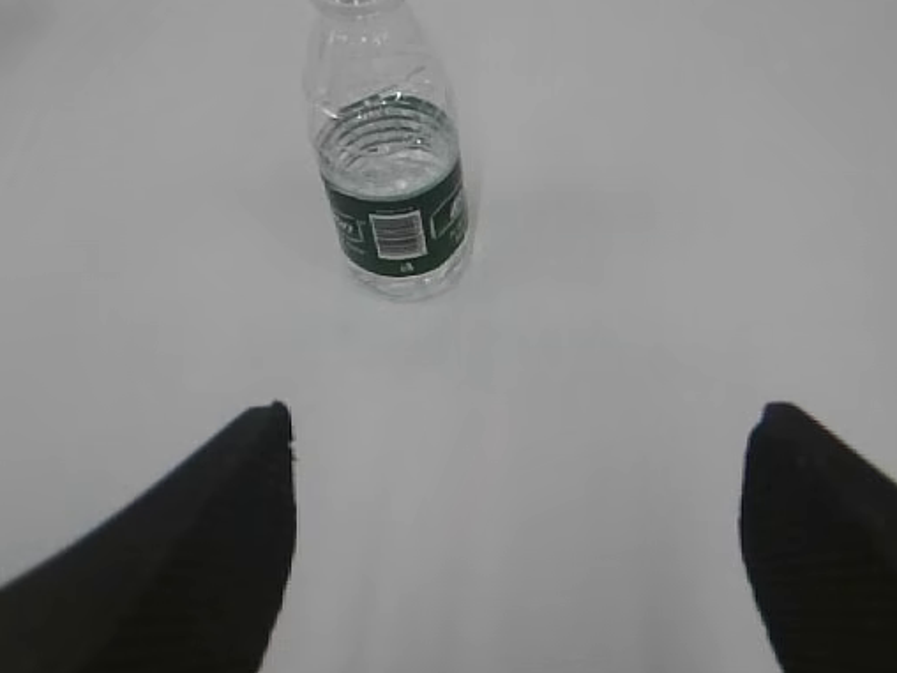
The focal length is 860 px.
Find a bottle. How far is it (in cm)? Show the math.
Location: (378, 90)
Opposite edges: (309, 119), (453, 100)
Size in the image = sqrt((453 - 309)^2 + (119 - 100)^2) = 145 px
Physical size ≈ 5.5 cm
Distance from the camera = focal length * physical size / size in the image = 860 * 5.5 / 145 = 32.6 cm
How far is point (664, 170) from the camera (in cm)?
45.8
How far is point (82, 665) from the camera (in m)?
0.064
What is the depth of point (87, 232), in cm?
43.3
